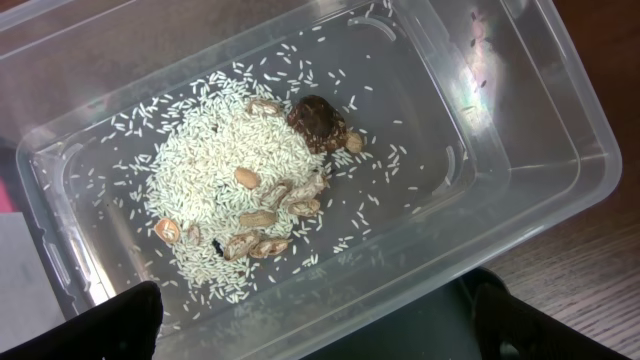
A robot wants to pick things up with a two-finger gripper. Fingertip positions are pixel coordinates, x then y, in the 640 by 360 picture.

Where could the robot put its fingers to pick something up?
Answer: [[287, 81], [351, 171]]

